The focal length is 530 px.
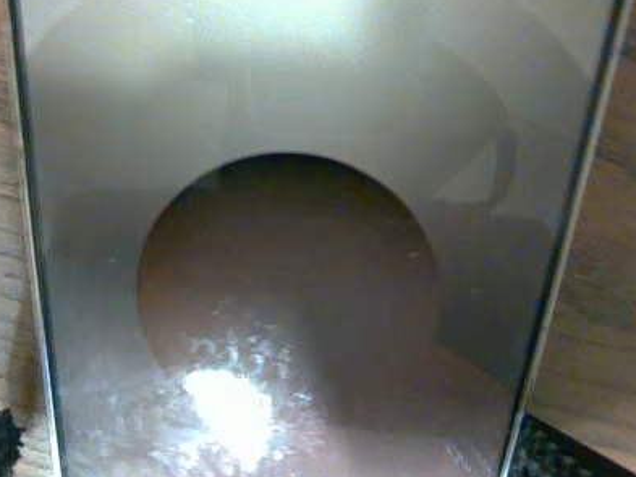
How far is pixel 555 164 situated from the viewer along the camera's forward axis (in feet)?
0.269

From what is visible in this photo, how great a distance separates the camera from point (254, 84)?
75 mm

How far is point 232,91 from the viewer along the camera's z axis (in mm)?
75

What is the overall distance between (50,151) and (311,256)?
4.3 centimetres

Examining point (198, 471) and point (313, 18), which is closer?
point (313, 18)

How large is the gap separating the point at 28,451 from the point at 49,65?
2.83 inches

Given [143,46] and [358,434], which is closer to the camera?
[143,46]

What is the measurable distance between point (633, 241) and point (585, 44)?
1.24 inches

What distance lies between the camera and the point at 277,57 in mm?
74

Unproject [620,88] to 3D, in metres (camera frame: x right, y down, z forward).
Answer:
(0.042, -0.021, 0.080)

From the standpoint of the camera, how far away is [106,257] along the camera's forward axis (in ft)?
0.267

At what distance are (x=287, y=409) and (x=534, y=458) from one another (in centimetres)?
4.1

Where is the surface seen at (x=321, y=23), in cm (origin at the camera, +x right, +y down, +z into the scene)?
(0.0, -2.9, 7.3)

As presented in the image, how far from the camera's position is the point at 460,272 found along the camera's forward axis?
8.6cm

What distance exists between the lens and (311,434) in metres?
0.093

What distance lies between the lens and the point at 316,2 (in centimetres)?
7.3
